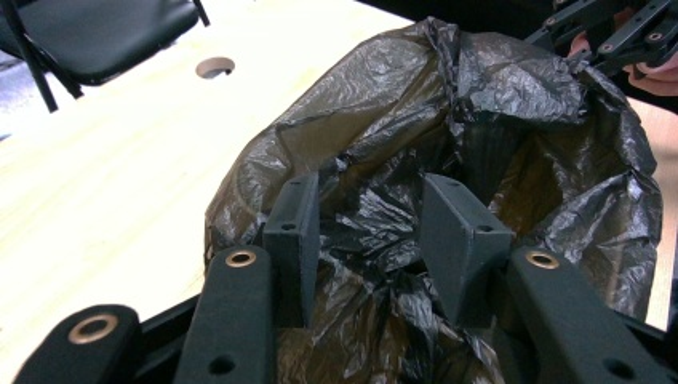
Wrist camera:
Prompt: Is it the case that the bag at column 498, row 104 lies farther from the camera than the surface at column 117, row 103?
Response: No

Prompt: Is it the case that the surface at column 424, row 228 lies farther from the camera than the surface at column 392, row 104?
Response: No

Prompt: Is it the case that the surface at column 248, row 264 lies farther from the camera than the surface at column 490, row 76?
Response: No

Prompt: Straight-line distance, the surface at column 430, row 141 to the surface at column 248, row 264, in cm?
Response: 14.4 centimeters

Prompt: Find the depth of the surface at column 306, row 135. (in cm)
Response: 17.7 centimeters

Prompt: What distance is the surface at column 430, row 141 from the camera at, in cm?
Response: 19.0 centimeters

